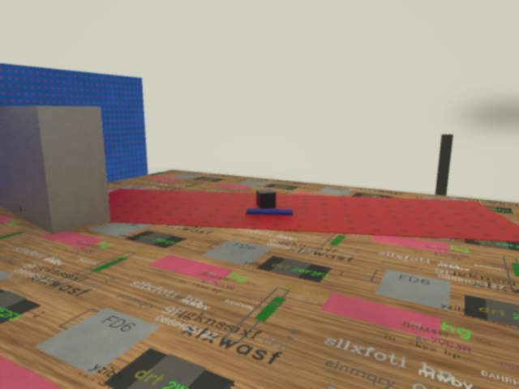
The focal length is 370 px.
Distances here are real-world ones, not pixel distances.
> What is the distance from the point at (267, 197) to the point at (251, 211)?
1.7 inches
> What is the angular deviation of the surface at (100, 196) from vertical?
0°
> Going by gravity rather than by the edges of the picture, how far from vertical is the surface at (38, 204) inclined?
0°
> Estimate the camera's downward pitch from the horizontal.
13°
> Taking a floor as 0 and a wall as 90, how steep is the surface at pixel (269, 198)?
90°
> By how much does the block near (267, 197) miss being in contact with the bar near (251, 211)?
0.7 inches
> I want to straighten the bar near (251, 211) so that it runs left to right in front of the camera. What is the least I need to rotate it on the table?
4°
